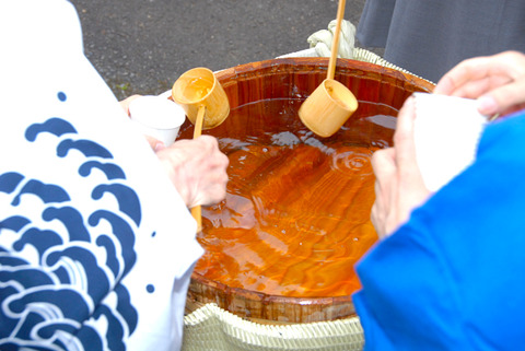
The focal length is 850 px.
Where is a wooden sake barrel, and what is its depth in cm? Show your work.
Pixel: (293, 191)
Opposite edges: (256, 320), (339, 60)
Span in the image = sqrt((339 - 256)^2 + (320 - 60)^2) = 273 px
True span: about 48.4 cm
Depth = focal length * true span / span in the image = 850 * 48.4 / 273 = 150.7 cm
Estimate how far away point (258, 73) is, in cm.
162.8
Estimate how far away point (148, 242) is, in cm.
114.9
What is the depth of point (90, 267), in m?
1.11
